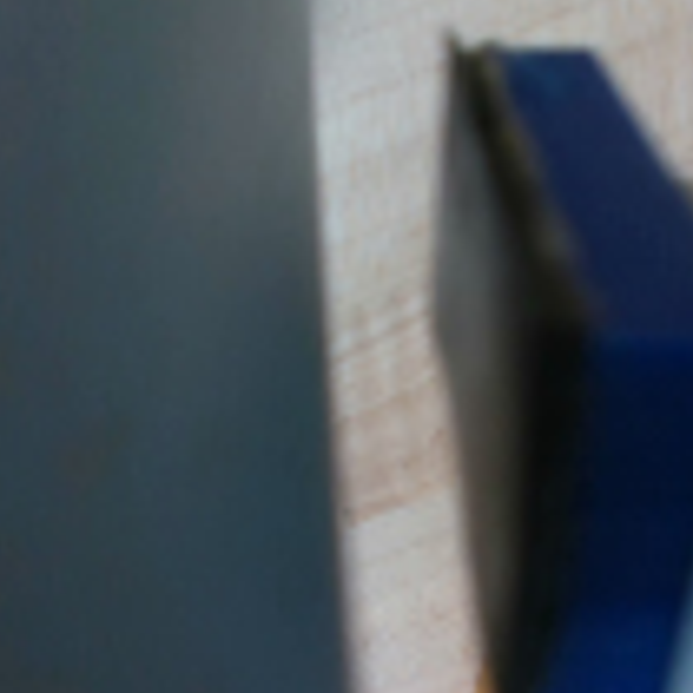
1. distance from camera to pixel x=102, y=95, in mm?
Estimated at 101mm.
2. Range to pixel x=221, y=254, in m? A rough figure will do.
Depth: 0.11m.
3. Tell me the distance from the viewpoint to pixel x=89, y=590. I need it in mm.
142mm.
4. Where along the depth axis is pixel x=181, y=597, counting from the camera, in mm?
Its depth is about 145mm.
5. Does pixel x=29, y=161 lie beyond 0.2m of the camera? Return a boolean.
False
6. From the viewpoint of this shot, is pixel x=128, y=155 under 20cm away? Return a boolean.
True
